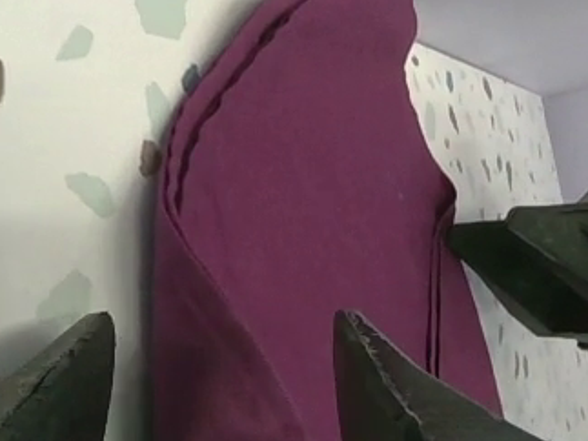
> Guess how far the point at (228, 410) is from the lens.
17.2 centimetres
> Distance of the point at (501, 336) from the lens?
44.1 centimetres
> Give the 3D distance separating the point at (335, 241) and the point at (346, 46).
7.8 centimetres
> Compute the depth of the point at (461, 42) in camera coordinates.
43.1 centimetres
